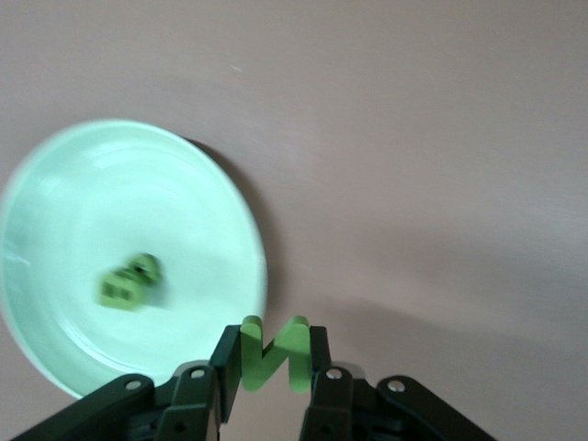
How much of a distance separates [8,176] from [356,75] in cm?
27.5

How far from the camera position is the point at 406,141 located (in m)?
0.224

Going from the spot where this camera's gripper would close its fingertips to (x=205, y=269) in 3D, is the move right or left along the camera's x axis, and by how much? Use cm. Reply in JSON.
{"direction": "left", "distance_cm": 5.4}

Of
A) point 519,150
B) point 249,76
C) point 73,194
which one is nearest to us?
point 519,150

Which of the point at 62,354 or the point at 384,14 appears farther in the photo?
the point at 62,354

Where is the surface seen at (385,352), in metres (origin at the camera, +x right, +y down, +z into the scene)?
(0.059, 0.085, 0.237)

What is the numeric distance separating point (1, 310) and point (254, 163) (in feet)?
0.799

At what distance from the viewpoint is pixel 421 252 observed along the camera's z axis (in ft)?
0.747

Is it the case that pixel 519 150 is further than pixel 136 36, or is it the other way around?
pixel 136 36

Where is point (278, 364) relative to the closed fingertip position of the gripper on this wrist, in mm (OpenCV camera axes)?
(3, -4, -16)

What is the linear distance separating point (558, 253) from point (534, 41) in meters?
0.126

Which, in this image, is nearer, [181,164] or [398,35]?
[398,35]

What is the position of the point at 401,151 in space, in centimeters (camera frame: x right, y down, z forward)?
(6.6, -4.6, 22.5)

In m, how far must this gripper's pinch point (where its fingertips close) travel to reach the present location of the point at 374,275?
0.097

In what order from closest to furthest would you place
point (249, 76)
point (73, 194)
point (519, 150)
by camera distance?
point (519, 150) → point (249, 76) → point (73, 194)

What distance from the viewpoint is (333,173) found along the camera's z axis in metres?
0.233

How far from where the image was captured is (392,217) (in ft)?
0.751

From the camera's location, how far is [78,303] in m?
0.271

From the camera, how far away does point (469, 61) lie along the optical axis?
0.214 m

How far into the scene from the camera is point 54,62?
0.862ft

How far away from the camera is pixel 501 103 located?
0.699 feet

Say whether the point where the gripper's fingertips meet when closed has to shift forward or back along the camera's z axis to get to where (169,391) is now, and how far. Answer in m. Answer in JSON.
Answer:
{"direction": "back", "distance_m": 0.050}

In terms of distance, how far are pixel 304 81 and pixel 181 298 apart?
17.2 cm

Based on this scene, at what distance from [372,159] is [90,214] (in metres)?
0.207

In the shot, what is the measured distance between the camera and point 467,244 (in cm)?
22.2

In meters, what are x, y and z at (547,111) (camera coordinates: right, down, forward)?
(0.148, -0.067, 0.209)

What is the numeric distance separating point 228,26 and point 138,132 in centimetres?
9.3
